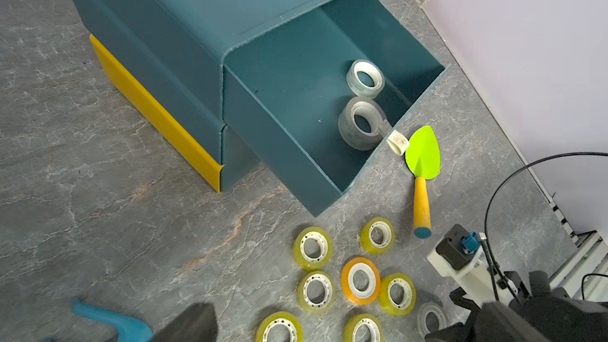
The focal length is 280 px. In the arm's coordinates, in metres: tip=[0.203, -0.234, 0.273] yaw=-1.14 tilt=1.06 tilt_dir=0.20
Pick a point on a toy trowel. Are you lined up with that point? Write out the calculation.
Toy trowel: pixel (422, 155)
Where the gripper would land if lowered straight down: (250, 333)
Gap right in the image ≈ 0.255 m
Gap up in the image ≈ 0.263 m
Image right, in the arm's axes = (cos(yaw), sin(yaw)) = (cos(-1.14), sin(-1.14)) = (0.418, -0.909)
Image up, in the arm's axes = (-sin(yaw), cos(yaw)) = (0.909, 0.418)
Move = gap right * image right + gap up * image up = 0.255 * (0.418, -0.909) + 0.263 * (0.909, 0.418) = (0.346, -0.122) m
New position = tip + move = (0.203, -0.234) + (0.346, -0.122) = (0.549, -0.356) m
Distance to move = sqrt(0.346^2 + (-0.122)^2) = 0.367 m
Lined up (within 0.02 m)? 0.367 >= 0.02, so no
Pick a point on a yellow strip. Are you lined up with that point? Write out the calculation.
Yellow strip: pixel (119, 75)
Where the gripper would land if lowered straight down: (250, 333)
Gap right in the image ≈ -0.188 m
Gap up in the image ≈ 0.232 m
Image right, in the arm's axes = (cos(yaw), sin(yaw)) = (cos(-1.14), sin(-1.14)) = (0.418, -0.909)
Image up, in the arm's axes = (-sin(yaw), cos(yaw)) = (0.909, 0.418)
Move = gap right * image right + gap up * image up = -0.188 * (0.418, -0.909) + 0.232 * (0.909, 0.418) = (0.132, 0.268) m
New position = tip + move = (0.203, -0.234) + (0.132, 0.268) = (0.335, 0.034) m
Distance to move = sqrt(0.132^2 + 0.268^2) = 0.299 m
Lined up (within 0.02 m)? 0.299 >= 0.02, so no
